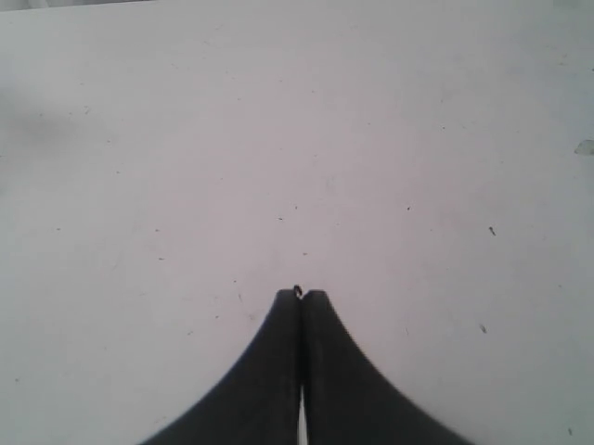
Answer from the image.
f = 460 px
Which of the point at column 122, row 268 and the point at column 267, row 426 is at the greater distance from the camera?
=> The point at column 122, row 268 lies farther out.
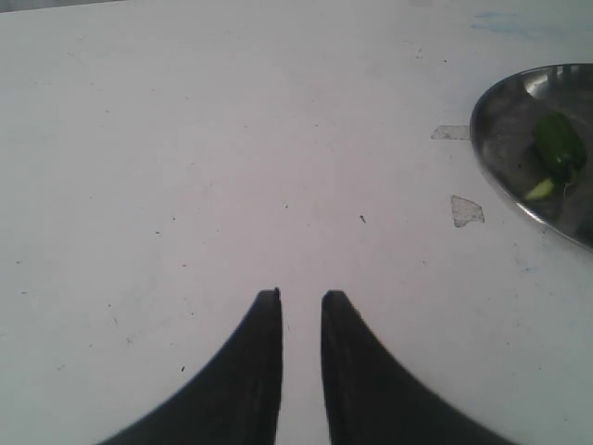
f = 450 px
Which of the point at column 474, row 83 and the point at column 97, row 364 is at the greater distance from the camera?
=> The point at column 474, row 83 lies farther out.
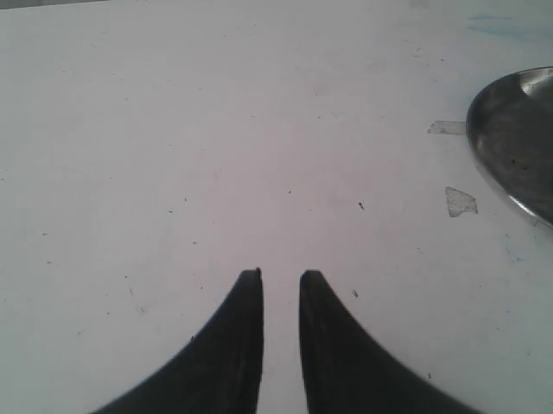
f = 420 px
Which of the point at column 210, row 70 and the point at column 228, row 272 is at the greater distance from the camera?
=> The point at column 210, row 70 lies farther out.
